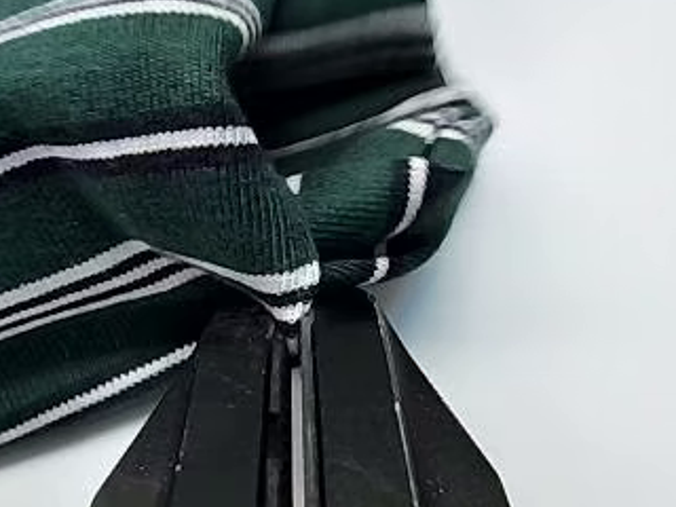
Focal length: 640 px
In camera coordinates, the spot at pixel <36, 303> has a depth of 92 millimeters.
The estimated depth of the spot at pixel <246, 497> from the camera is 60 millimeters.
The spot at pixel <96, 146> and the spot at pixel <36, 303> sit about 30 millimeters from each other.
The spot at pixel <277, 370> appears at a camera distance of 72 millimeters.
